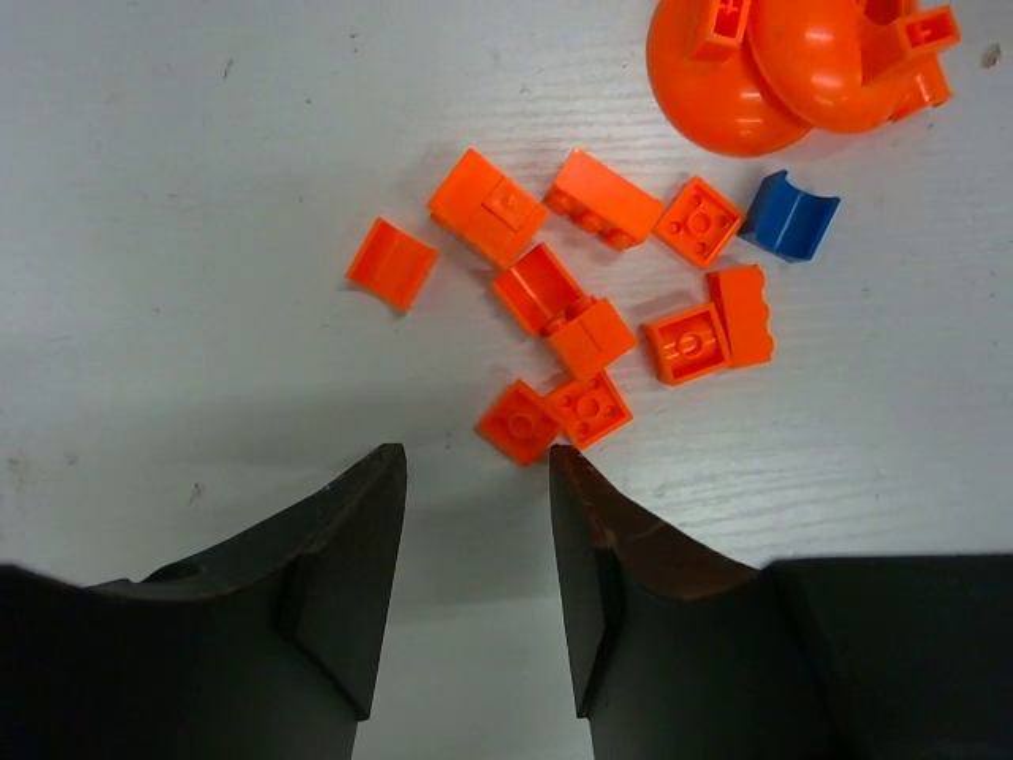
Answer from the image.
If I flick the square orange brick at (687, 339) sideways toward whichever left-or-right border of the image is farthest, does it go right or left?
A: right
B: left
B
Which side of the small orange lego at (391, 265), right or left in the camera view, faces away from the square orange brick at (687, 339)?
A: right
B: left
B
